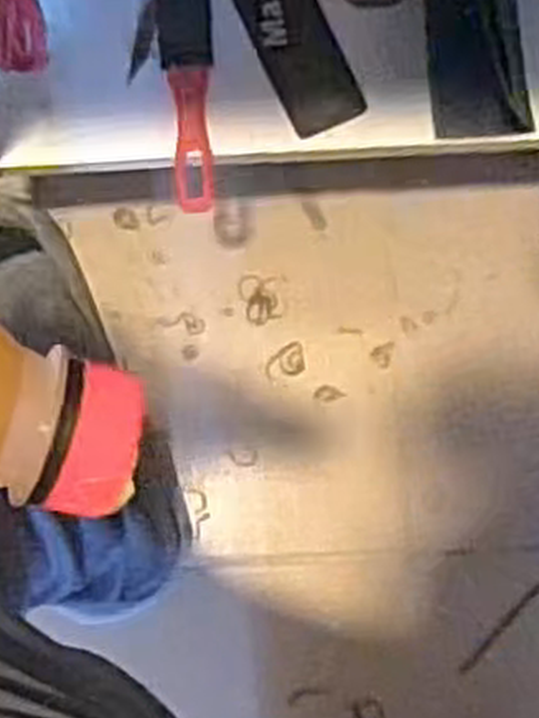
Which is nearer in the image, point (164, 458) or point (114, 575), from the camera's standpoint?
point (114, 575)

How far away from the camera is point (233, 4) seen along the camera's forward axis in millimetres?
636

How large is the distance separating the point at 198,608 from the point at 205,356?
0.168m

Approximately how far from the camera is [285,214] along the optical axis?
79.5 centimetres

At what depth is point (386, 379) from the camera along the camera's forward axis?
0.791 m

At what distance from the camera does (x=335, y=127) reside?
0.635m

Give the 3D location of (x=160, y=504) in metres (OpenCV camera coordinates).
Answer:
(-0.066, 0.088, 0.693)

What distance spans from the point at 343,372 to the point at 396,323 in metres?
0.050

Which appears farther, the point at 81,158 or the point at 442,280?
the point at 442,280

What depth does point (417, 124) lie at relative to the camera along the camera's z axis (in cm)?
62.9

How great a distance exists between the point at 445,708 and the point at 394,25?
431 millimetres

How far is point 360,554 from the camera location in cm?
77.7

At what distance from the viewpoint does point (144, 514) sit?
671mm

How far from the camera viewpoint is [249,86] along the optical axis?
0.633 meters

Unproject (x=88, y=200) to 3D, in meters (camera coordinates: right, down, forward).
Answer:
(-0.125, -0.109, 0.790)

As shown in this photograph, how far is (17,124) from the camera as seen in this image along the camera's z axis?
0.629 meters

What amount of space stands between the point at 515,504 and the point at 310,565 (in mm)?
142

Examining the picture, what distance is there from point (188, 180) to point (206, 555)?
26.6cm

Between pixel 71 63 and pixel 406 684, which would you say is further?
pixel 406 684

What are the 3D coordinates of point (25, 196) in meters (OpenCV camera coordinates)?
(-0.164, -0.109, 0.772)

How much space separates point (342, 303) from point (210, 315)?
9.0cm
